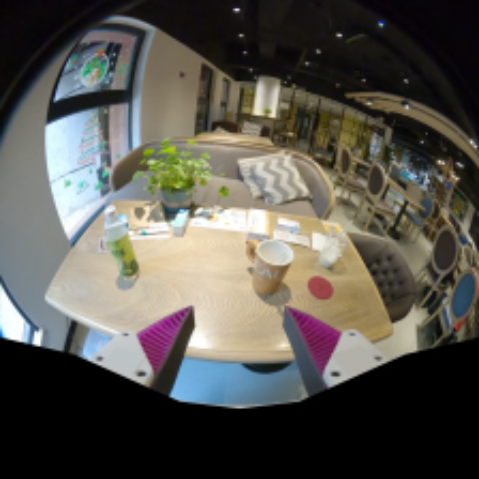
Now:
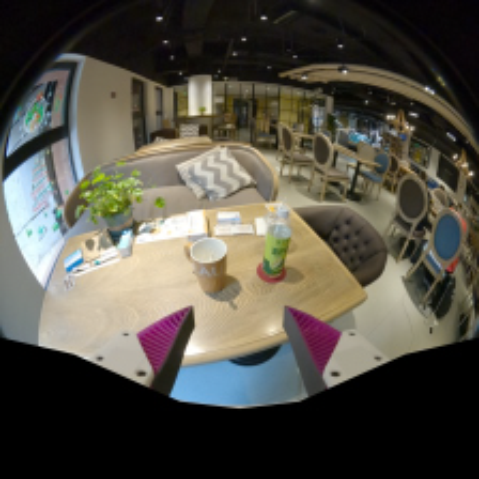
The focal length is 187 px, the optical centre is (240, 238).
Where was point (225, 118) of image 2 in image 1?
[287, 125]
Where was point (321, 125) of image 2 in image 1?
[377, 154]
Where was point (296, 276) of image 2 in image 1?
[340, 298]
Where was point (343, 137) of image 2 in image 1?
[394, 172]
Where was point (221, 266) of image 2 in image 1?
[284, 271]
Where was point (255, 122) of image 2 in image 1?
[315, 137]
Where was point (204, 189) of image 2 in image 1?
[261, 190]
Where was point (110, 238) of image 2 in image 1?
[163, 212]
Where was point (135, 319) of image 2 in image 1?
[176, 301]
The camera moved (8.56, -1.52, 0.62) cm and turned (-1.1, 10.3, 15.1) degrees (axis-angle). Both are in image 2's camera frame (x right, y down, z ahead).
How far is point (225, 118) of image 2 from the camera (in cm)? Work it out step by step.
In image 1: (287, 125)
Lens distortion: too large to triangulate
Depth by eye ≈ 491.3 cm
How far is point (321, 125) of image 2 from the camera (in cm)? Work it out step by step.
In image 1: (377, 154)
Lens distortion: too large to triangulate
Depth by eye ≈ 529.6 cm
